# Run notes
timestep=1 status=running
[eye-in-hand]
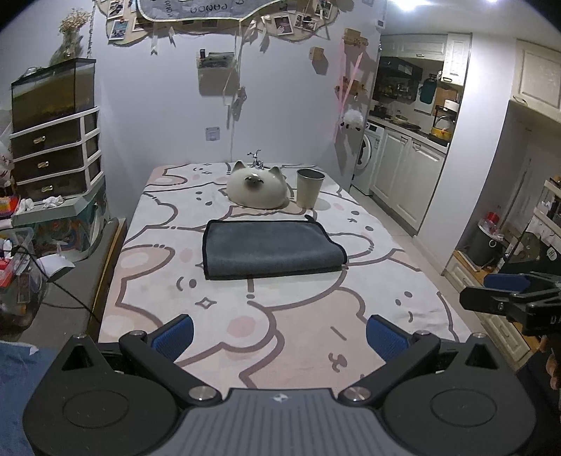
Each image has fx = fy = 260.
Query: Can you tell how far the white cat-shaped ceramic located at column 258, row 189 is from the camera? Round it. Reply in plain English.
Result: About 0.70 metres from the camera.
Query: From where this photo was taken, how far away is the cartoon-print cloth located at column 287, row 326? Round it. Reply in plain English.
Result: I'd say 0.43 metres.
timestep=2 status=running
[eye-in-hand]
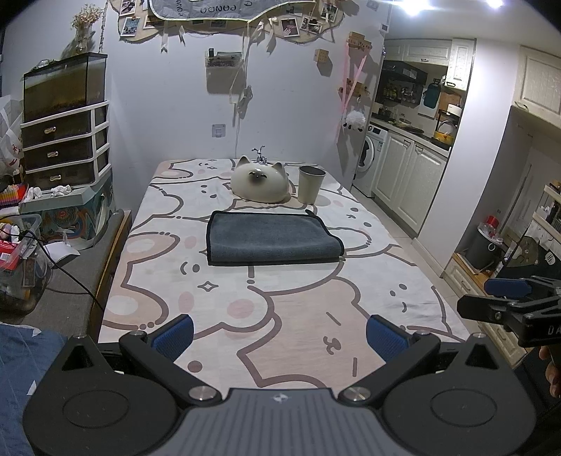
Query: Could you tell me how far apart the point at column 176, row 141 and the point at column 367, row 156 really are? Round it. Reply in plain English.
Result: About 2.45 metres, straight-line.
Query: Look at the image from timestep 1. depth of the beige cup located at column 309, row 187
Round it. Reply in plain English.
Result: I'd estimate 0.72 metres.
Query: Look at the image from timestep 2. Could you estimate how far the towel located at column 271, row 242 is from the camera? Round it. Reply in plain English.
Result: The towel located at column 271, row 242 sits about 0.59 metres away.
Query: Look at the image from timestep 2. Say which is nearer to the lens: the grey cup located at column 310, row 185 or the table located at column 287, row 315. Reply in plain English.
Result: That would be the table.
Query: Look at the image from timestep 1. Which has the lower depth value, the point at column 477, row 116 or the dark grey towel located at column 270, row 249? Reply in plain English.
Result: The dark grey towel located at column 270, row 249 is closer to the camera.
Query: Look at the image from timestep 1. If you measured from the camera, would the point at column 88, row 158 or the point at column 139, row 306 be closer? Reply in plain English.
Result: The point at column 139, row 306, it seems.
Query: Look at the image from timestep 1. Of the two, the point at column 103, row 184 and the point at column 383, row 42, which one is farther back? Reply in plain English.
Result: My answer is the point at column 383, row 42.
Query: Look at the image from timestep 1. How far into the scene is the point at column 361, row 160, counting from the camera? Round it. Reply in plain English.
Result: Roughly 2.79 metres.
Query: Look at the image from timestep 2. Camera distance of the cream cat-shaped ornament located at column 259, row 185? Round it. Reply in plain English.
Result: Depth: 0.73 metres.
